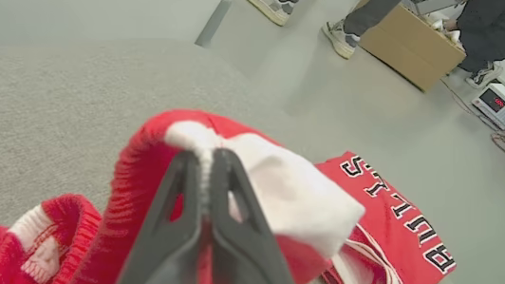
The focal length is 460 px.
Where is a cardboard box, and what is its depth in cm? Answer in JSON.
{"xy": [402, 41], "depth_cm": 255.2}
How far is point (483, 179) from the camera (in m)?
2.146
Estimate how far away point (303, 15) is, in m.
2.597
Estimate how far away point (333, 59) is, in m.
2.292
